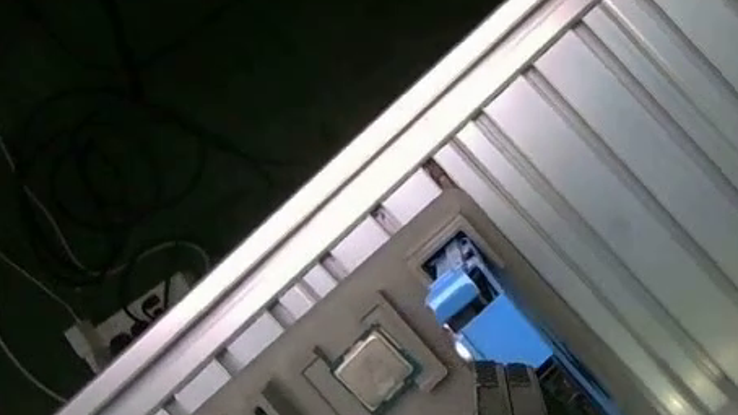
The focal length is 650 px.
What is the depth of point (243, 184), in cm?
118.6
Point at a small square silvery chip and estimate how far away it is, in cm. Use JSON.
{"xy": [373, 368], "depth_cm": 34.4}
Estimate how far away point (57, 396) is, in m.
1.157
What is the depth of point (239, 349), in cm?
36.2
